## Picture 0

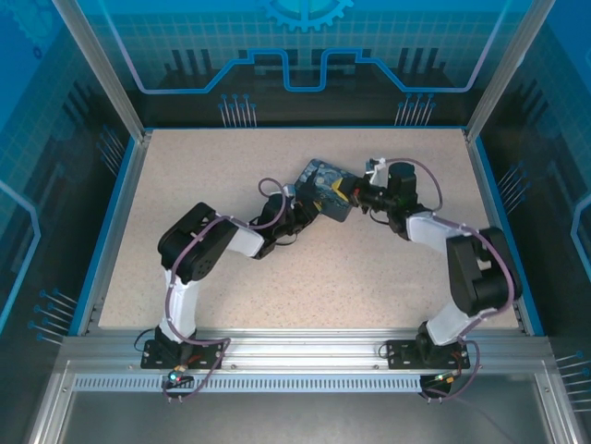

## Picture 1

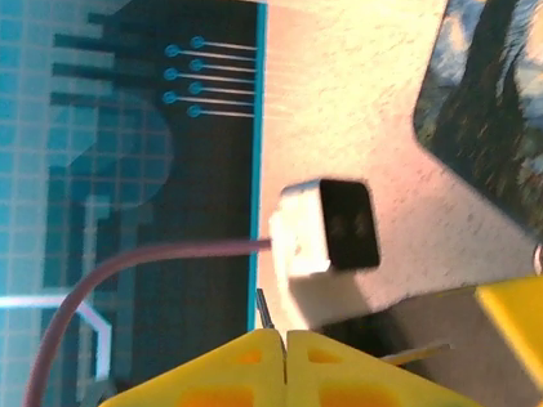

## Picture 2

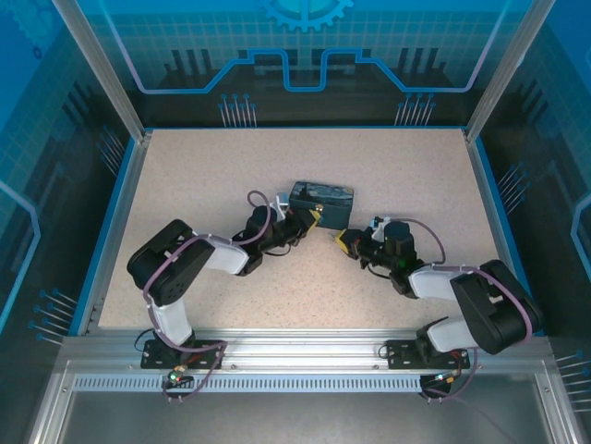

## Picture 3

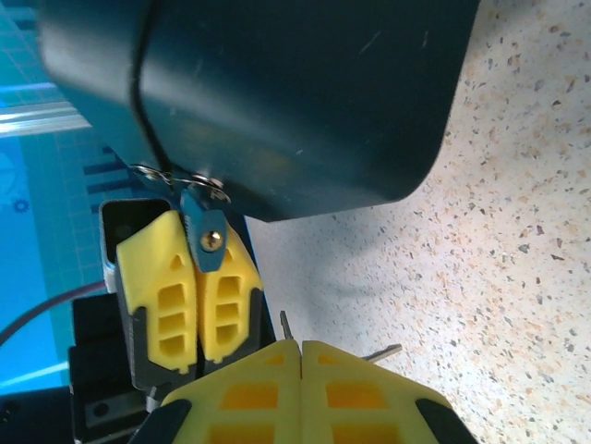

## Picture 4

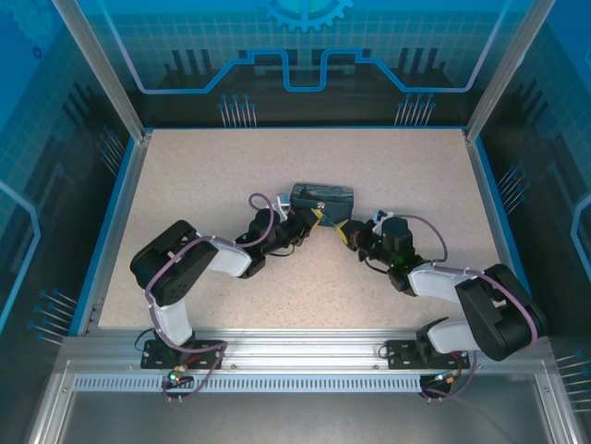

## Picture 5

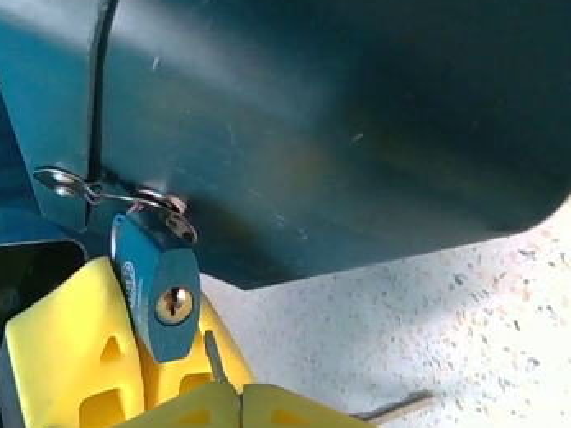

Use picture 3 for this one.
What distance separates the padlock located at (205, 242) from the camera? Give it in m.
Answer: 0.129
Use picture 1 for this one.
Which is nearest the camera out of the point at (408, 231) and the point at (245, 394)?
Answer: point at (245, 394)
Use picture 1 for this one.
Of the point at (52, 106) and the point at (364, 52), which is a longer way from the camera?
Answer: point at (52, 106)
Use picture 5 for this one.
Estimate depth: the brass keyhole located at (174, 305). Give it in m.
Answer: 0.132
